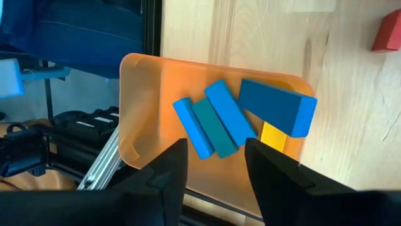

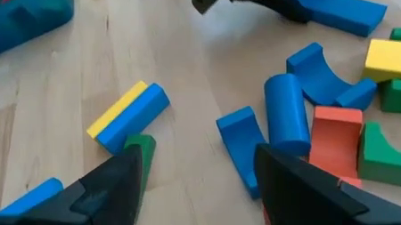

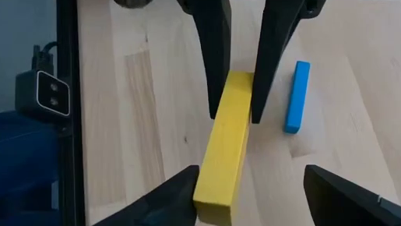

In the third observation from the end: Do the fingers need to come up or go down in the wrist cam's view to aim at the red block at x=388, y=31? up
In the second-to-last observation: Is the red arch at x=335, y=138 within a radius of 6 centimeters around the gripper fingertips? no
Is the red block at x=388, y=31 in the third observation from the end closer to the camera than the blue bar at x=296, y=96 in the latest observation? yes
